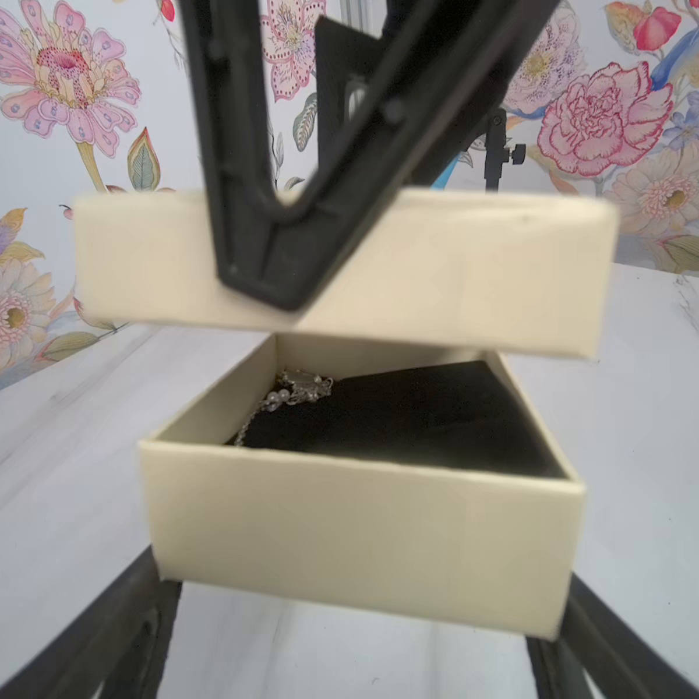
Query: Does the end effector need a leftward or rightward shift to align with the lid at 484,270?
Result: Right
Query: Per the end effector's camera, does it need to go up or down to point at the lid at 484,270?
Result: Up
